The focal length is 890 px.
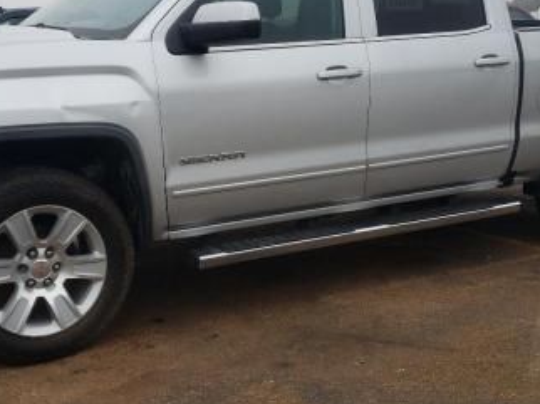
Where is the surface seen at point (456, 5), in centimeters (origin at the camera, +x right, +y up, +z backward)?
(107, 113, -516)

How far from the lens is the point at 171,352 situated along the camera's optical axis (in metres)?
4.01

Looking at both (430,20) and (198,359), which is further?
(430,20)

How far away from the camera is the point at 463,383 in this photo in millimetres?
3710

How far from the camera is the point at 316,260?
5.56 m

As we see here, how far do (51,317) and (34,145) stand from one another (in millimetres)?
755

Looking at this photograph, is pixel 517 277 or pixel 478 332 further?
pixel 517 277

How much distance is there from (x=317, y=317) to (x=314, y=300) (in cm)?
27

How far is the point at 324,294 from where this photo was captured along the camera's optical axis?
4.87 m

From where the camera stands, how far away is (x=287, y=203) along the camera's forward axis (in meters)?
4.49

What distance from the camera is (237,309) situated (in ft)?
15.2

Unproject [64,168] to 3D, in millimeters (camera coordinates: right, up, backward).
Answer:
(-942, 154, -4035)

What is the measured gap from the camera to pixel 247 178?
14.1 feet

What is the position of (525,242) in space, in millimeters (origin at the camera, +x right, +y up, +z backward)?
(1709, -269, -6066)

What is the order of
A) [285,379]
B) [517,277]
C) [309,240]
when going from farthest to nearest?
[517,277] > [309,240] > [285,379]

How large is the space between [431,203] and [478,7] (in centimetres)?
117

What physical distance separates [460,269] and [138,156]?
2.35m

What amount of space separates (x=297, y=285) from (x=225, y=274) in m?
0.50

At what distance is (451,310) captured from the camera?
462 cm

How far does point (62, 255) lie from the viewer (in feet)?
12.5

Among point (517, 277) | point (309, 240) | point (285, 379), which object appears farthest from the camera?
point (517, 277)

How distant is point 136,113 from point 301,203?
1074 mm

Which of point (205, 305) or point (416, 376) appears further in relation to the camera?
point (205, 305)
